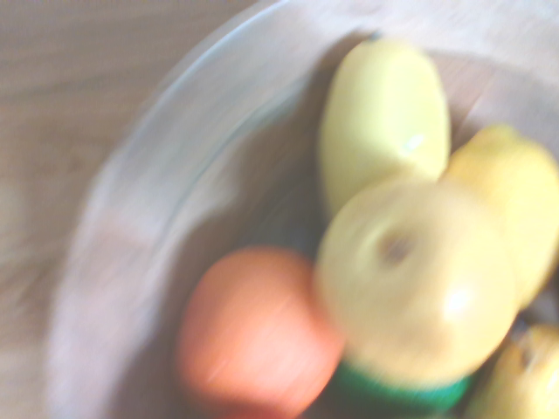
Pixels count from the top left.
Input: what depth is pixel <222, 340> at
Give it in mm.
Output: 206 mm
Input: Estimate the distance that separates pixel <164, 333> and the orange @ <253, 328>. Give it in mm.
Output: 60 mm
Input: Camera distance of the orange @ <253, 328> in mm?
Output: 204 mm
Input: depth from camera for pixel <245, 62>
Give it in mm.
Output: 234 mm
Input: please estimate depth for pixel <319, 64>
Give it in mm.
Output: 247 mm
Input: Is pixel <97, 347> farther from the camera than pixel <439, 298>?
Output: yes
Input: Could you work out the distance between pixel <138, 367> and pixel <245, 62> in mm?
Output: 143 mm
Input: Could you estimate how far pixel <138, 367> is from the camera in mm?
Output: 234 mm
